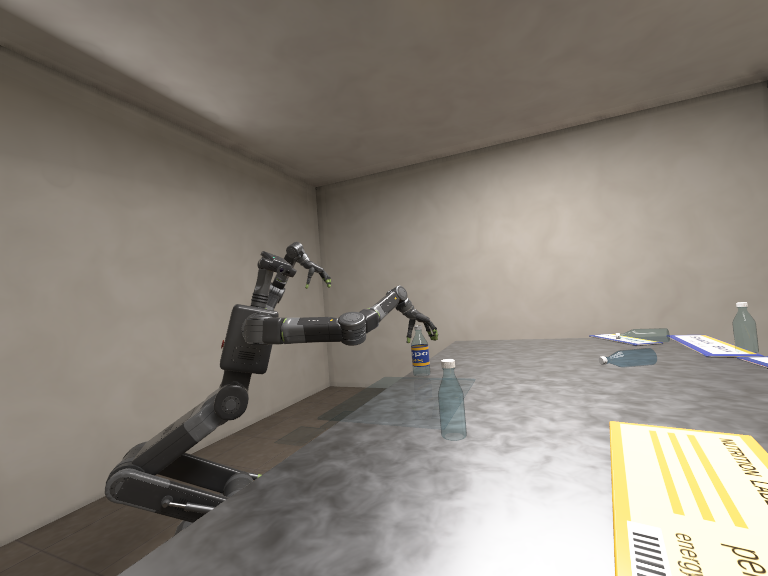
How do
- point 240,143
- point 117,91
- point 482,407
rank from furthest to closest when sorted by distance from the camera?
1. point 240,143
2. point 117,91
3. point 482,407

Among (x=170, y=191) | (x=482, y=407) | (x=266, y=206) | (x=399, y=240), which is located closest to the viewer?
(x=482, y=407)

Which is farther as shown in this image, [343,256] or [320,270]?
[343,256]

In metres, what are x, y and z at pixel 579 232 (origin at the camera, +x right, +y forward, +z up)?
(1.852, 3.282, 0.526)

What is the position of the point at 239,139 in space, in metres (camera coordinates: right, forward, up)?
(-1.272, 3.050, 1.307)

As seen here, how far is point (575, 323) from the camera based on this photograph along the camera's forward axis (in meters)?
3.299

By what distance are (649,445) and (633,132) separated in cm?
342.7

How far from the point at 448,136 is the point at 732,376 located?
283.8 centimetres

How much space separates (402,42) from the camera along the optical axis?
2.039 meters

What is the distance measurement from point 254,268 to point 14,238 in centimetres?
169.6

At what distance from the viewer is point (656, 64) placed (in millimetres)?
2440

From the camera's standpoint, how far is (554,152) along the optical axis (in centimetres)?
336.4

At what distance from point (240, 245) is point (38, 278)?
1.487m

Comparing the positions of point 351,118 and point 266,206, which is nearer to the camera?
point 351,118

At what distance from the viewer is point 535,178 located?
3432 mm

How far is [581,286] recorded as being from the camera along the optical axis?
10.753ft

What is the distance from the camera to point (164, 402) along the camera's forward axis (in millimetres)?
2466

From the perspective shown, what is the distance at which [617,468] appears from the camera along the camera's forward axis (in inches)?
23.97

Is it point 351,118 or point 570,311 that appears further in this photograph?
point 570,311

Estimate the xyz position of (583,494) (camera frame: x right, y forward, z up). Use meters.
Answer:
(0.321, 0.558, -0.333)

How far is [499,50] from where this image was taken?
85.49 inches

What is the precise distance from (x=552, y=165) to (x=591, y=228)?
71.5 cm

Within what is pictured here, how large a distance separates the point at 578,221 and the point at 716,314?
1.319m
